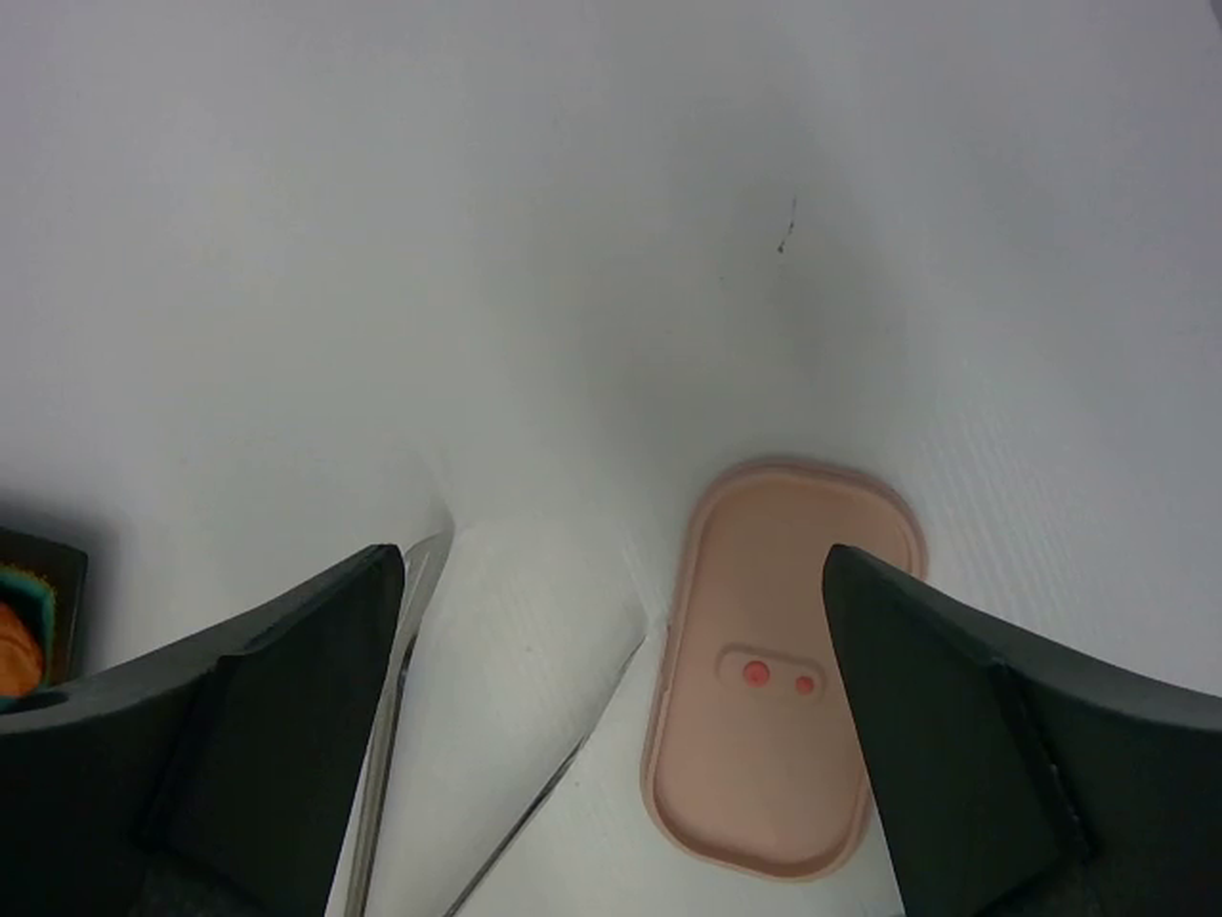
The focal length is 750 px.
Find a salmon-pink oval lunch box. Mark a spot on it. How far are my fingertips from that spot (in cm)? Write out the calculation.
Where the fingertips would meet: pixel (610, 564), depth: about 14.9 cm
Salmon-pink oval lunch box: pixel (753, 778), depth: about 33.8 cm
Forward = object depth - fingertip depth = 33.8 - 14.9 = 18.9 cm
Right of the fingertips: about 6.3 cm
Down from the fingertips: about 12.2 cm
Straight-line distance = sqrt(forward^2 + right^2 + down^2) = sqrt(18.9^2 + 6.3^2 + 12.2^2) = 23.4 cm
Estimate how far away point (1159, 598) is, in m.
0.301
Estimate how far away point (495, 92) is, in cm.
34.0
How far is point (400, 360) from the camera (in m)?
0.359
